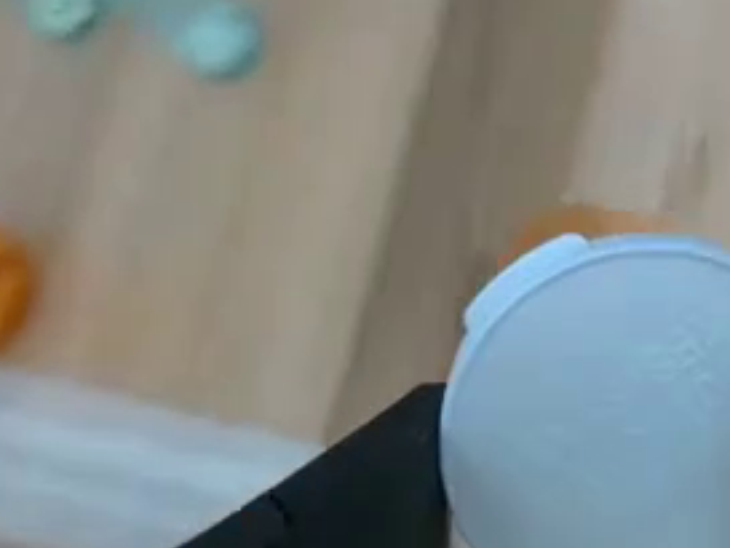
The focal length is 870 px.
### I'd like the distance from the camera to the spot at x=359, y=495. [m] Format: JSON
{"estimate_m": 0.076}

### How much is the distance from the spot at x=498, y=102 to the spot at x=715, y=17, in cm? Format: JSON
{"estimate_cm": 10.6}

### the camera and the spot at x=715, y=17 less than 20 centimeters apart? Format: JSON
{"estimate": false}

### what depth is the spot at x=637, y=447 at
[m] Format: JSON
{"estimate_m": 0.087}

